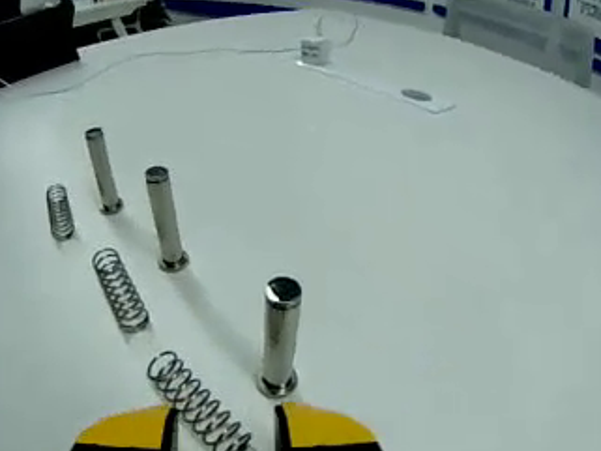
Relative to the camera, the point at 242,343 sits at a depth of 0.171 m.
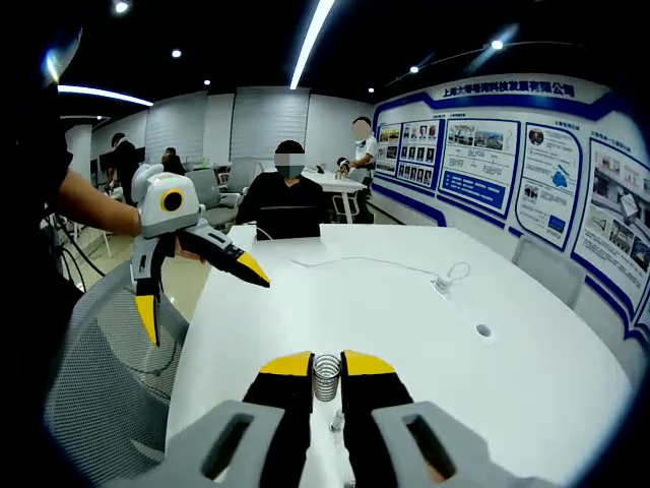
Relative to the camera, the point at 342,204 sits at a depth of 2.461 m.
